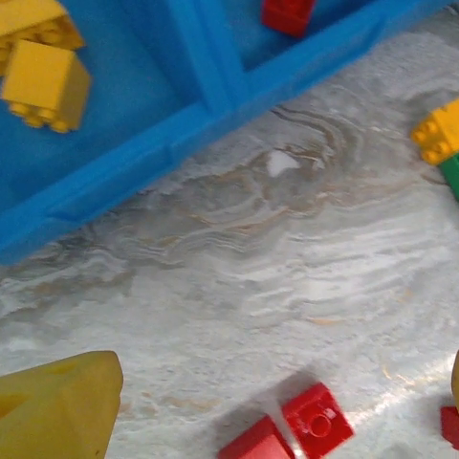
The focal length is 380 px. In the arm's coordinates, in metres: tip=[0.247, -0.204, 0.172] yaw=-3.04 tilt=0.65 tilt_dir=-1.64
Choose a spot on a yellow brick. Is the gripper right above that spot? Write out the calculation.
Yellow brick: at (44, 88)
Going straight down, the gripper lands at: (254, 329)
Gap right in the image ~ -0.127 m
Gap up in the image ~ 0.140 m
Image right, in the arm's axes = (cos(yaw), sin(yaw)) = (cos(-3.04), sin(-3.04)) = (-0.995, -0.101)
Image up, in the arm's axes = (-sin(yaw), cos(yaw)) = (0.101, -0.995)
Move = gap right * image right + gap up * image up = -0.127 * (-0.995, -0.101) + 0.140 * (0.101, -0.995) = (0.141, -0.126) m
Target = tip + move = (0.247, -0.204) + (0.141, -0.126) = (0.388, -0.330) m
Length of the move = sqrt(0.141**2 + (-0.126)**2) = 0.189 m
Lined up (within 0.02 m)? 0.189 >= 0.02, so no
